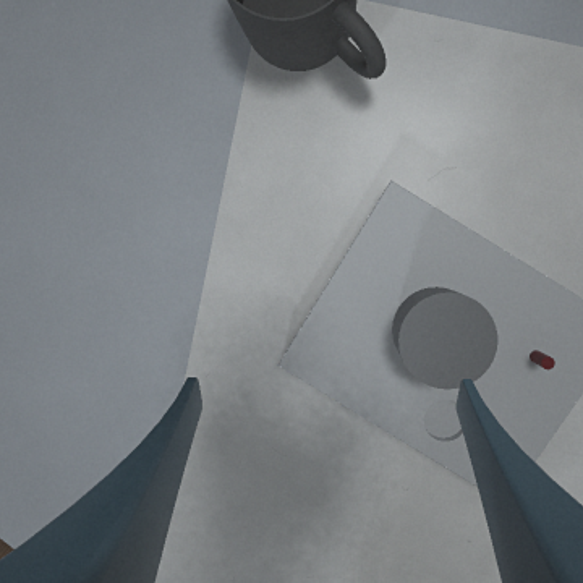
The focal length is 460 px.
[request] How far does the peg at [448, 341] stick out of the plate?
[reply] 3cm
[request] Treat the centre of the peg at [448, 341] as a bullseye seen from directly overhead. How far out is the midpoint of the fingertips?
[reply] 6cm
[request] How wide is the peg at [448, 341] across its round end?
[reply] 5cm
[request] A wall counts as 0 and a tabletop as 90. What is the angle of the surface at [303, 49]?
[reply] 1°
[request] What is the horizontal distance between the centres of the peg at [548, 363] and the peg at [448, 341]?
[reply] 6cm
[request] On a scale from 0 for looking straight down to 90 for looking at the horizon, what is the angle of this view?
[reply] 9°
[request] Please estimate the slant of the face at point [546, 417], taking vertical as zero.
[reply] 90°
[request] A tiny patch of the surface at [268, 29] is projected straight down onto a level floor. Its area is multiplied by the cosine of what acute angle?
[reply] 89°
